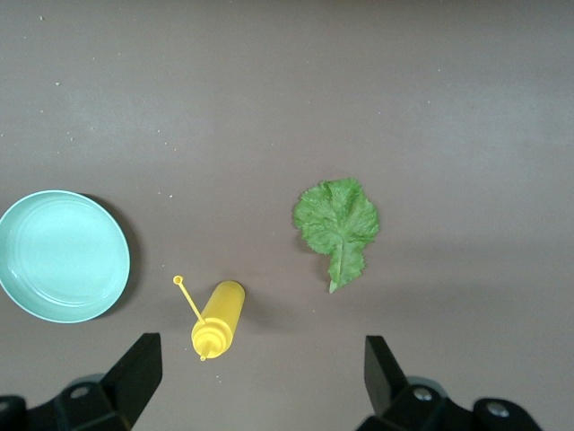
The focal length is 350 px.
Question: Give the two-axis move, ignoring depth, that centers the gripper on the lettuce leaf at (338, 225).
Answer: Right by 0.086 m / up by 0.006 m

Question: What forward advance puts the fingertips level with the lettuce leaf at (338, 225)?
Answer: 0.348 m

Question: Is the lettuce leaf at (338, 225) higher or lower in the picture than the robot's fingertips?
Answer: Higher

